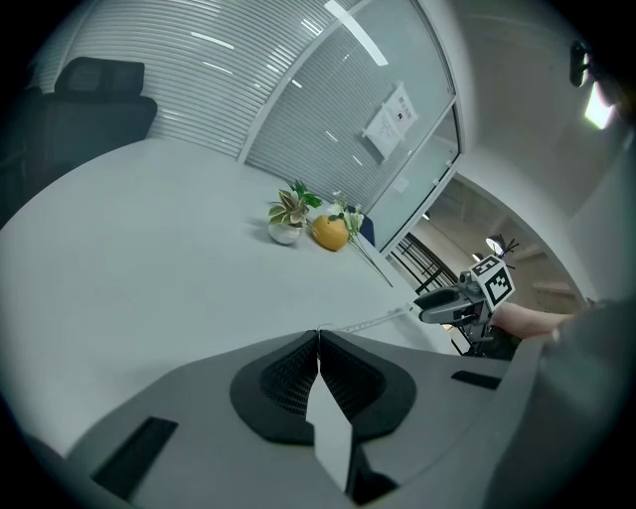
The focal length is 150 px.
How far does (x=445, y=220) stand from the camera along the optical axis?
9.170 ft

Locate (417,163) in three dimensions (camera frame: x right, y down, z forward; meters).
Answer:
(1.051, -0.975, 1.245)

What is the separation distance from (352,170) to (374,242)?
55.4 cm

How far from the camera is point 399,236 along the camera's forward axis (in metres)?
1.96

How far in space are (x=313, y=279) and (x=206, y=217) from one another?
0.20 m

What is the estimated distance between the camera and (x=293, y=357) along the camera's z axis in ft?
0.24

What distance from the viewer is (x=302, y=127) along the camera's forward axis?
24.62 inches

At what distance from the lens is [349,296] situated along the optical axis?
0.27 metres

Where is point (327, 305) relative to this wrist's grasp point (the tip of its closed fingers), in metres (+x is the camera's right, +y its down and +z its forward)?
(0.007, 0.019, 0.106)

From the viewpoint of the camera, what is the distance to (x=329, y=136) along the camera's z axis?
0.71 meters

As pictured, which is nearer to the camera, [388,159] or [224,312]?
[224,312]

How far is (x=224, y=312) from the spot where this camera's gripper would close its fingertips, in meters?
0.10

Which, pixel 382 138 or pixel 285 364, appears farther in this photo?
pixel 382 138

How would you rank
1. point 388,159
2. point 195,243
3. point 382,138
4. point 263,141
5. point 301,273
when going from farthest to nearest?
point 388,159 > point 382,138 > point 263,141 > point 301,273 > point 195,243

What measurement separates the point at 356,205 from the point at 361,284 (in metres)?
1.02

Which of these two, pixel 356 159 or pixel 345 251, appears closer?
pixel 345 251

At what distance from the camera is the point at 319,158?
789 mm

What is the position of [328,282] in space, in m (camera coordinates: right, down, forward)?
(0.020, 0.046, 0.263)

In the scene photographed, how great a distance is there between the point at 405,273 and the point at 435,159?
1755 millimetres

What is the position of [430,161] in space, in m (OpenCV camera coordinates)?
(1.308, -1.099, 1.311)

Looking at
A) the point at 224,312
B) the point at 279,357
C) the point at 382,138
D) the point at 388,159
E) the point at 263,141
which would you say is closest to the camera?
the point at 279,357

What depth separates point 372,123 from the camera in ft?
2.35

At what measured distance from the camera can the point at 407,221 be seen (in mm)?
1874

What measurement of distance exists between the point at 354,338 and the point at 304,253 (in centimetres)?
21.7

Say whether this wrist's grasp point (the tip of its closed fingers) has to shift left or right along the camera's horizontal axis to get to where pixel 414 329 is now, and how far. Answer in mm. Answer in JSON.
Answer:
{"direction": "right", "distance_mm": 229}

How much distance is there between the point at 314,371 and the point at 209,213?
10.60 inches

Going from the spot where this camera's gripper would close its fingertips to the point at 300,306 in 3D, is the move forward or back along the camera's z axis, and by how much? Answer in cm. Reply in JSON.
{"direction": "forward", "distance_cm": 7.6}
